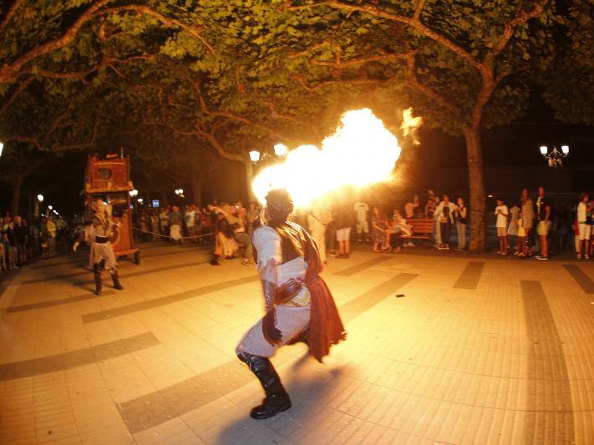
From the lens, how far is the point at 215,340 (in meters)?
5.65

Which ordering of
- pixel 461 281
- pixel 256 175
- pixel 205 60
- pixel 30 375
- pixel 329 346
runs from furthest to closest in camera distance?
1. pixel 256 175
2. pixel 205 60
3. pixel 461 281
4. pixel 30 375
5. pixel 329 346

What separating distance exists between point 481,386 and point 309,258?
7.13ft

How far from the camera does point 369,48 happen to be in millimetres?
11793

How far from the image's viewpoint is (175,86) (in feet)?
55.9

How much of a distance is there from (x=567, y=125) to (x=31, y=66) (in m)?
40.8

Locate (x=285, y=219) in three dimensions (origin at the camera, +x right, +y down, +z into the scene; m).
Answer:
(-0.11, -0.02, 3.75)

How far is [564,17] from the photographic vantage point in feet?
32.1

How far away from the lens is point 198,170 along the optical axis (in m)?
30.4

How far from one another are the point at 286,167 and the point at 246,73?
505 cm

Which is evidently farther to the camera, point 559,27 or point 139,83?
point 139,83

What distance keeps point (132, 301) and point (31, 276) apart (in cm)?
673

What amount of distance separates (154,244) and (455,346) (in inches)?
741

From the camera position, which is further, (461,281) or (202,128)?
(202,128)

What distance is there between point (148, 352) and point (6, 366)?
1.81 metres

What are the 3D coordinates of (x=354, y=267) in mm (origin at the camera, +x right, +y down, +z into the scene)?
(1571, 1225, 10709)

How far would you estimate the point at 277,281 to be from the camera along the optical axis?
3.46m

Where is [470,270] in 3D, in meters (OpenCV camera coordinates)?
(4.36, 1.19, 9.80)

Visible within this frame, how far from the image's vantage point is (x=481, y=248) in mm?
12621

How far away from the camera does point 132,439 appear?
3449 millimetres

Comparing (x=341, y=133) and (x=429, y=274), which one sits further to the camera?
(x=341, y=133)

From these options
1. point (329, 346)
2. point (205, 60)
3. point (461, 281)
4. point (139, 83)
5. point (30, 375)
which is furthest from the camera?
point (139, 83)

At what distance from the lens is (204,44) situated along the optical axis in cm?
1069
